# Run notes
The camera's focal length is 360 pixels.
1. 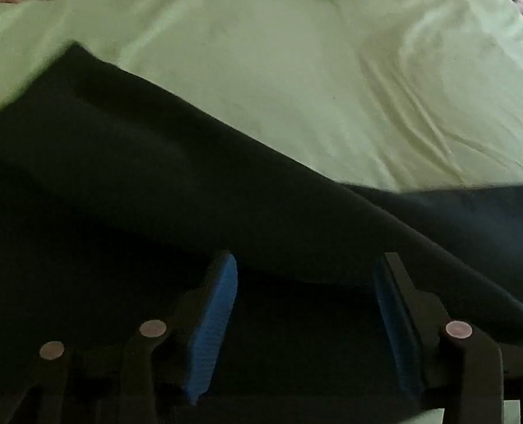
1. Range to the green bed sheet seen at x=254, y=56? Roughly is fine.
31 centimeters
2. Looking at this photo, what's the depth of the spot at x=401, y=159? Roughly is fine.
30 centimeters
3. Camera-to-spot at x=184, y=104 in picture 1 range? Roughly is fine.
22 centimeters
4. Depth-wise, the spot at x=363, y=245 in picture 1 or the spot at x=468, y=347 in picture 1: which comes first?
the spot at x=468, y=347 in picture 1
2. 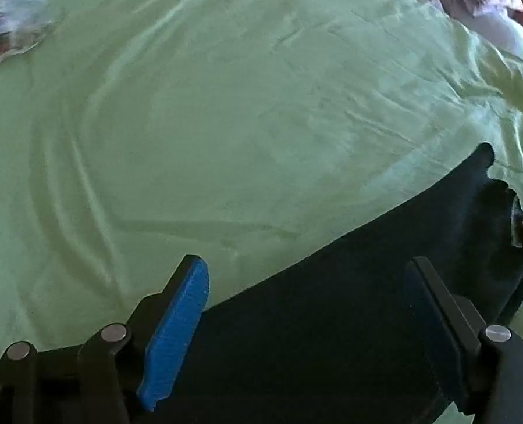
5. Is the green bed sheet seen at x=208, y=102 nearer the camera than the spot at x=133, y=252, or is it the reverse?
the spot at x=133, y=252
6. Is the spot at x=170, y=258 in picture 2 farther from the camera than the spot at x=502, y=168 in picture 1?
nope
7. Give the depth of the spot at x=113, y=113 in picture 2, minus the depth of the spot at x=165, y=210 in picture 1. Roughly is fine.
9 centimeters
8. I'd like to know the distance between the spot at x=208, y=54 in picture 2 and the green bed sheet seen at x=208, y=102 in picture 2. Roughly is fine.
7 centimeters
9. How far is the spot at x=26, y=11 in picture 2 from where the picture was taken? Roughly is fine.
31 centimeters
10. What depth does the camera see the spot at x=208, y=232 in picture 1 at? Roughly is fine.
19 centimeters
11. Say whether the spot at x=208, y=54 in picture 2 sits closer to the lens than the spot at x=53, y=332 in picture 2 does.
nope
